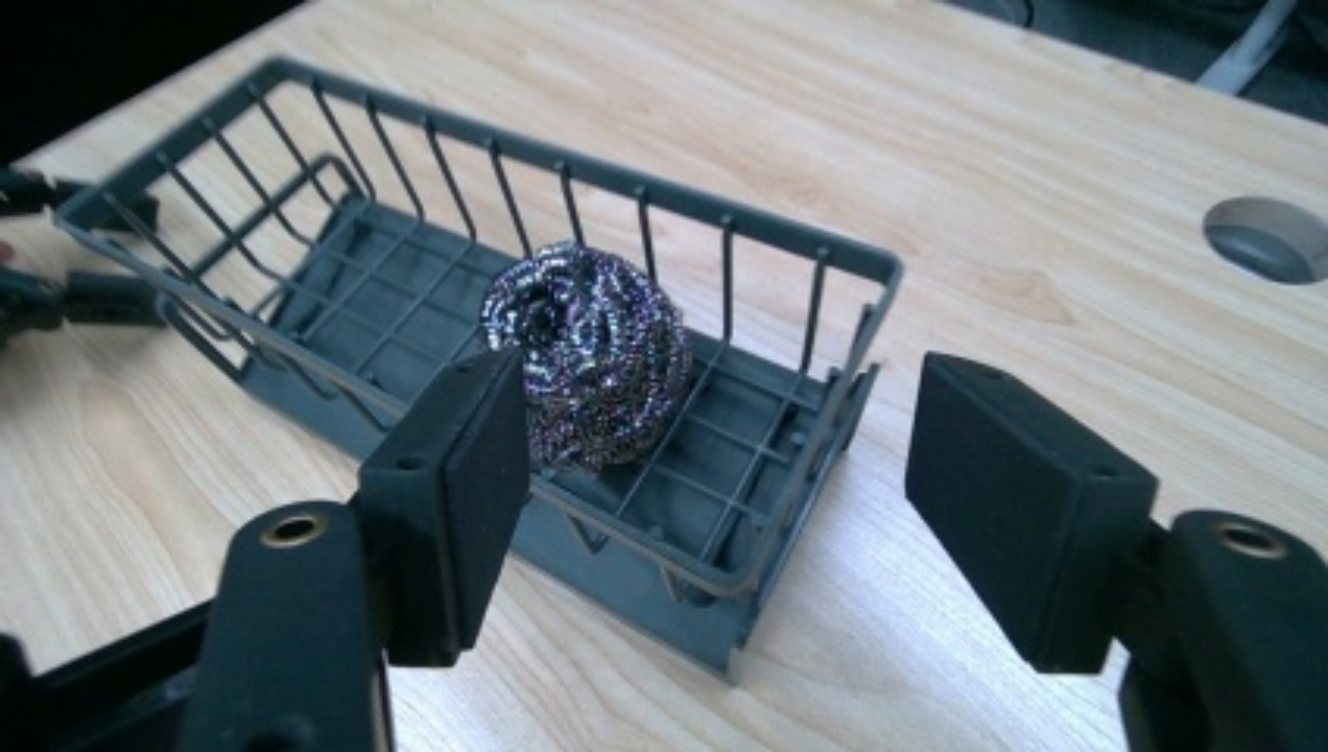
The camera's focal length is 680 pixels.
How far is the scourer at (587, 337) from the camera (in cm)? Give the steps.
Actual size ≈ 5.8 cm
Edge pixels: (551, 244), (633, 454)
Size in the image = √((633 − 551)² + (454 − 244)²) = 225 px
Depth = focal length × actual size ÷ size in the image = 680 × 5.8 ÷ 225 = 17.5 cm
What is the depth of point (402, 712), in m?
0.213
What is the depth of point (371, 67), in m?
0.410
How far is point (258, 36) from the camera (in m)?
0.443
